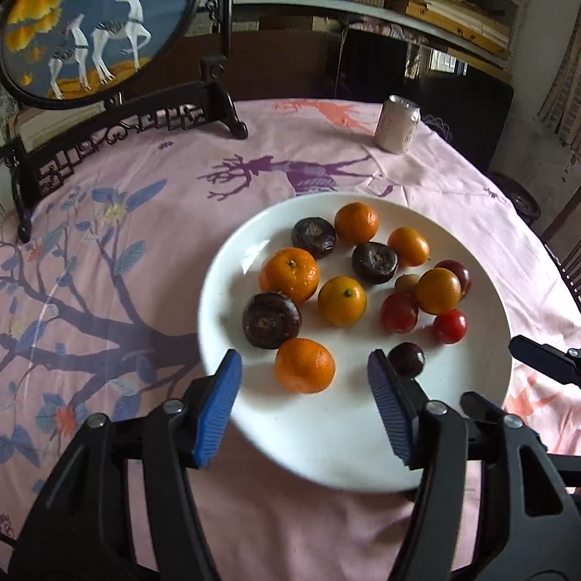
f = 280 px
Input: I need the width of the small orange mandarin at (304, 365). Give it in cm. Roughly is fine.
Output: 4 cm
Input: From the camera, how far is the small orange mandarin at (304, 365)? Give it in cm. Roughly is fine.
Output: 15 cm
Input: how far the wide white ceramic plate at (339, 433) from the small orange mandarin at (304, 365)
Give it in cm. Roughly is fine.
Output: 6 cm
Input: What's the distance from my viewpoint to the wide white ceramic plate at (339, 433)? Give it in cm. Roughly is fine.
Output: 16 cm
